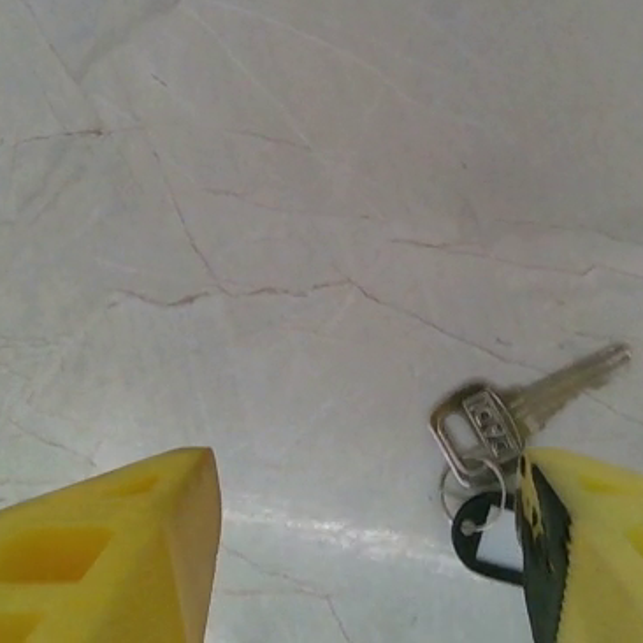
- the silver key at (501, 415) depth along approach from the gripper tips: 0.068 m.
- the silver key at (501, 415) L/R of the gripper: Right.
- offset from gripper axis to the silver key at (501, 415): 0.035 m to the right / 0.048 m down.
